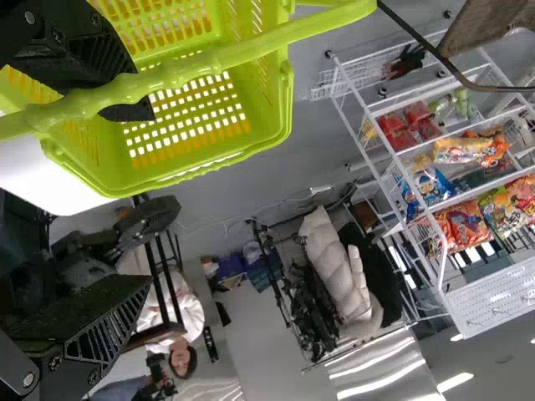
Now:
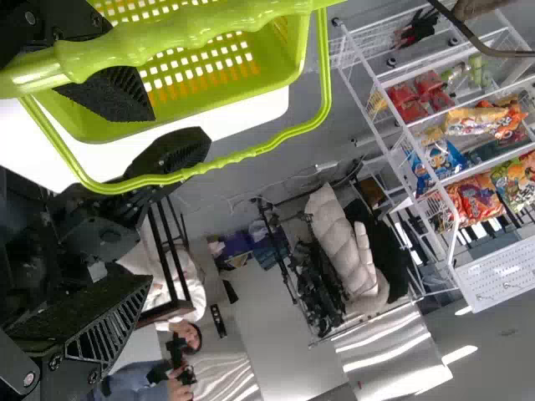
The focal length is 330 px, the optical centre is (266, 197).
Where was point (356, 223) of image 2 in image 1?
[350, 246]
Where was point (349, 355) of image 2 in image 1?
[343, 382]
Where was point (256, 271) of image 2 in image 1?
[249, 293]
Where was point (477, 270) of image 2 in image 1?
[466, 296]
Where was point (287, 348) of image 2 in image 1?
[280, 374]
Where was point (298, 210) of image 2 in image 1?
[292, 232]
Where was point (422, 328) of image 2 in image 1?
[417, 355]
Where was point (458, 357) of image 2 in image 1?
[454, 384]
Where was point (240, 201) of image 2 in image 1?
[235, 223]
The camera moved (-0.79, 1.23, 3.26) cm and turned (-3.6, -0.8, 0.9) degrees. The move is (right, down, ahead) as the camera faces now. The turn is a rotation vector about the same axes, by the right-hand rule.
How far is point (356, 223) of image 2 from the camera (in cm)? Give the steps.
Same point in image 1: (350, 246)
Lens distortion: small
Corrected for the turn = (350, 246) rotated by (3.6, 0.8, -0.9) degrees = (355, 224)
Shift in x = 355 - 356 = -1 px, too small to triangulate
Estimated depth ≈ 315.8 cm
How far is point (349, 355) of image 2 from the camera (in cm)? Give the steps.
Same point in image 1: (343, 382)
Lens distortion: small
Corrected for the turn = (343, 382) rotated by (3.6, 0.8, -0.9) degrees = (348, 355)
Shift in x = 348 - 349 = -1 px, too small to triangulate
Estimated depth ≈ 344.2 cm
